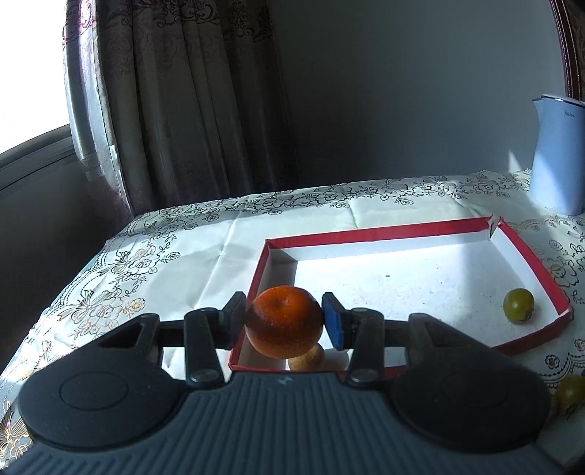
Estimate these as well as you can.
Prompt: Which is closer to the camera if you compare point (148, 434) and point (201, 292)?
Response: Point (148, 434).

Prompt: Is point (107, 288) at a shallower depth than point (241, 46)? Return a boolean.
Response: True

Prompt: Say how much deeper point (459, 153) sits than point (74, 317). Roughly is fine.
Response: 676 mm.

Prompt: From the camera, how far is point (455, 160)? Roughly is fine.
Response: 980 mm.

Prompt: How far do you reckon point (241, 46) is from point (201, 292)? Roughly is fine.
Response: 1013 mm.

